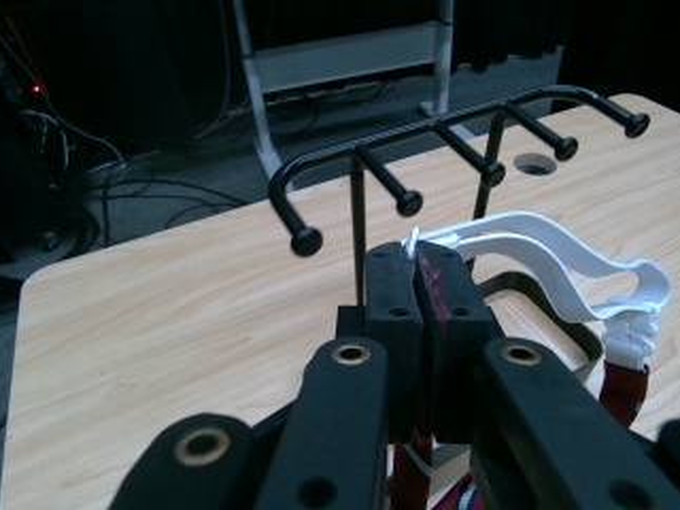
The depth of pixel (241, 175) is 171.6 cm.
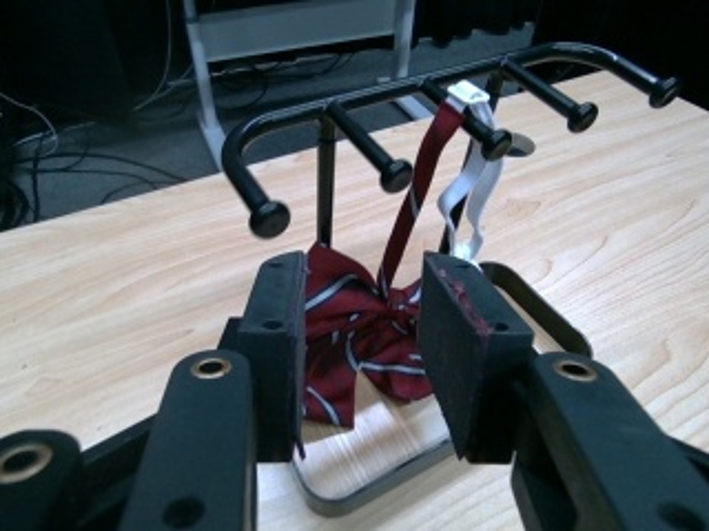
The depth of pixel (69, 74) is 141.8 cm.
